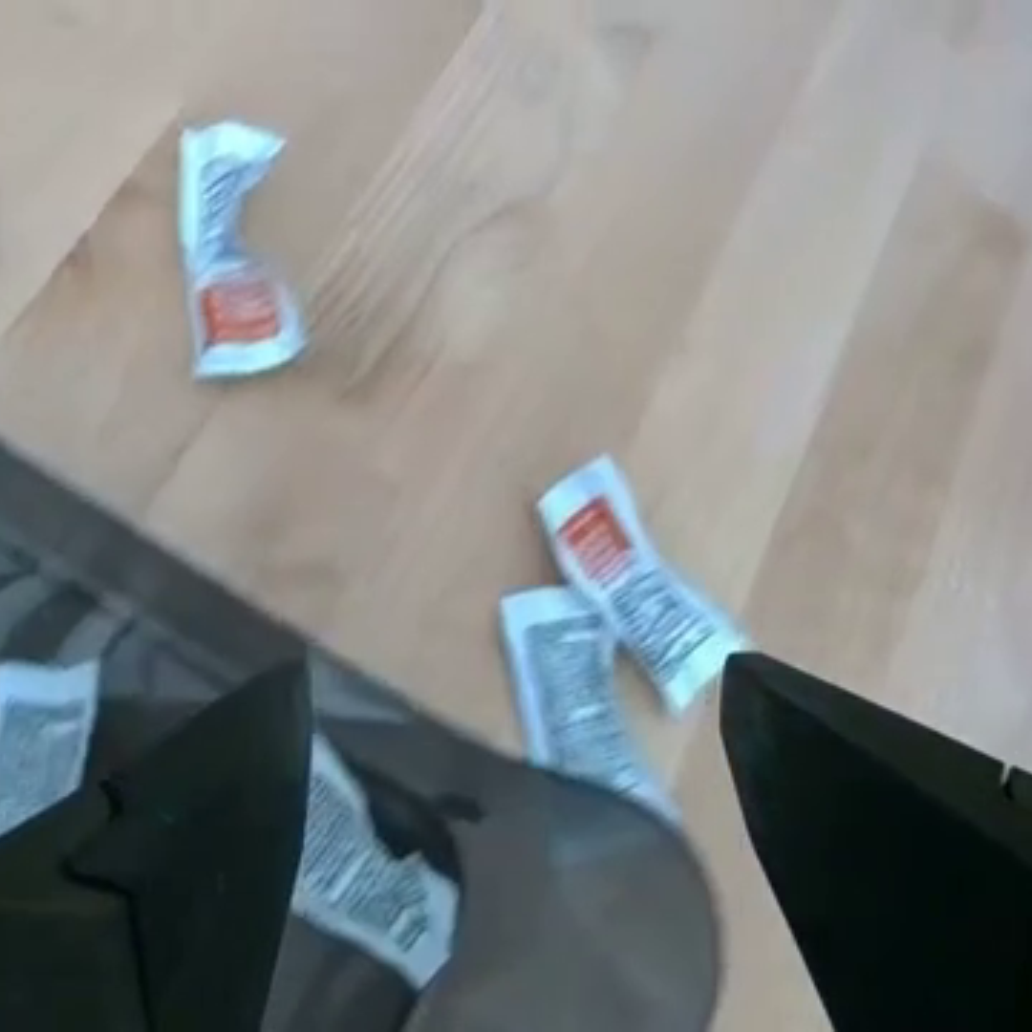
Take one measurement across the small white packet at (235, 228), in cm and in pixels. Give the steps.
Physical span ~ 6.0 cm
Endpoints: (223, 125), (252, 373)
Apparent span = sqrt((252 - 223)**2 + (373 - 125)**2) = 250 px
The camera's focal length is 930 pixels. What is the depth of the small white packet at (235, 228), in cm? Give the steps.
Depth = focal length * physical span / apparent span = 930 * 6.0 / 250 = 22.3 cm
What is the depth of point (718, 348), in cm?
25.7
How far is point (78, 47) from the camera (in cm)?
22.2
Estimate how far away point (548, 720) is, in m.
0.22
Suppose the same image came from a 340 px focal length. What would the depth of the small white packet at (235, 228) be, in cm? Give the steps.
Depth = focal length * physical span / apparent span = 340 * 6.0 / 250 = 8.2 cm
